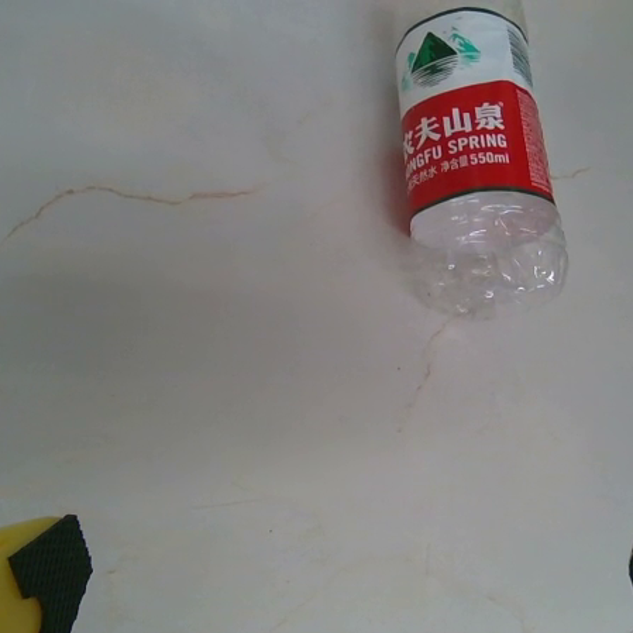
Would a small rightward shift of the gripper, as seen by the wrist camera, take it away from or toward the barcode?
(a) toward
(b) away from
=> a
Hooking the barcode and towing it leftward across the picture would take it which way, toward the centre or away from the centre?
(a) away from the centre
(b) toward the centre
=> b
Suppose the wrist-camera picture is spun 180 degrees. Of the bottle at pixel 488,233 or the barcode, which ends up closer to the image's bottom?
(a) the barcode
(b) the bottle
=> a
